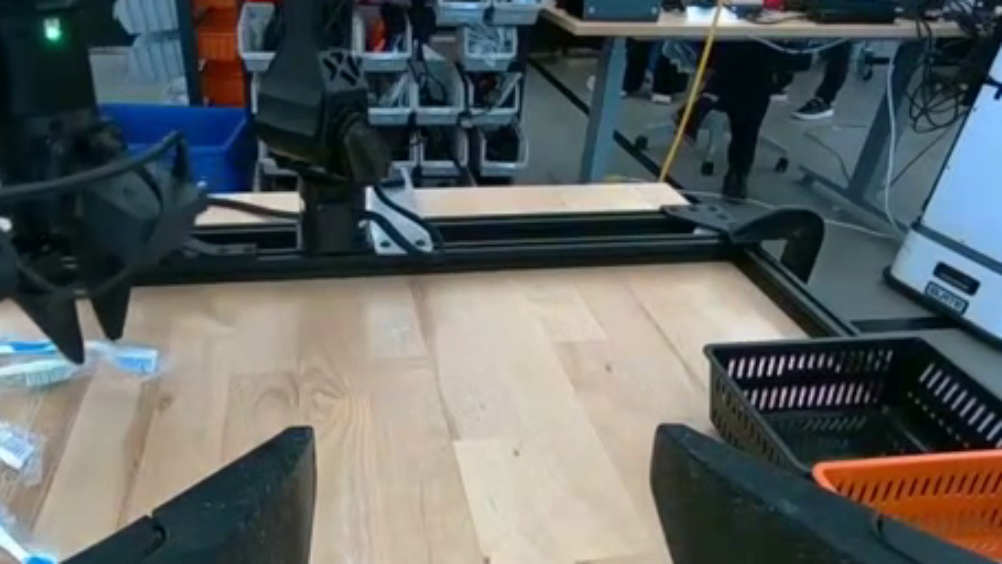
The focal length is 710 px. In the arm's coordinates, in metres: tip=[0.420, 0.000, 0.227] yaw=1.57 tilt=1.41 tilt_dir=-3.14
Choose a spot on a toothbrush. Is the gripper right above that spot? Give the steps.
Toothbrush: pixel (5, 448)
Spot straight below the gripper: below the picture
Gap right in the picture ≈ -0.257 m
Gap up in the picture ≈ 0.247 m
Picture right, in the arm's axes = (cos(yaw), sin(yaw)) = (cos(1.57), sin(1.57)) = (0.001, 1.000)
Picture up, in the arm's axes = (-sin(yaw), cos(yaw)) = (-1.000, 0.001)
Move = gap right × picture right + gap up × picture up = -0.257 × (0.001, 1.000) + 0.247 × (-1.000, 0.001) = (-0.247, -0.257) m
New position = tip + move = (0.420, 0.000) + (-0.247, -0.257) = (0.173, -0.257) m
Distance to move = √((-0.247)² + (-0.257)²) = 0.356 m
Lined up (within 0.02 m)? 0.356 ≥ 0.02, so no
